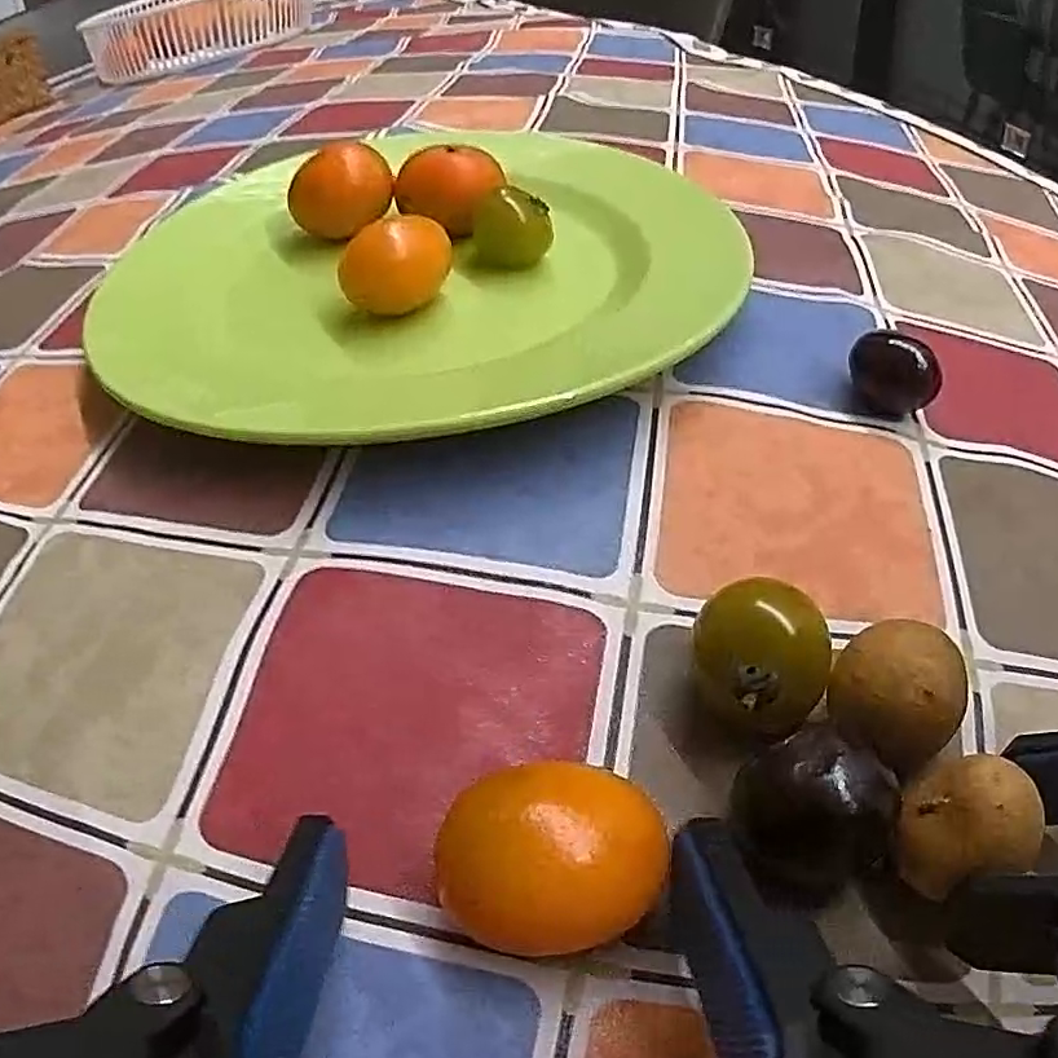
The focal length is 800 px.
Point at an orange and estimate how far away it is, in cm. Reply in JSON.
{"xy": [549, 854], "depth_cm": 10.8}
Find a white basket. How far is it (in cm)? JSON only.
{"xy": [167, 31], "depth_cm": 54.6}
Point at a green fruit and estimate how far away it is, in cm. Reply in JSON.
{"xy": [512, 224], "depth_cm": 23.2}
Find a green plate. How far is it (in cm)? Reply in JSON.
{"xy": [225, 329], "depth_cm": 23.0}
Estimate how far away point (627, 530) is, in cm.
17.9
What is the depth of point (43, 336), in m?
0.256
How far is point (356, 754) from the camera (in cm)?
14.8
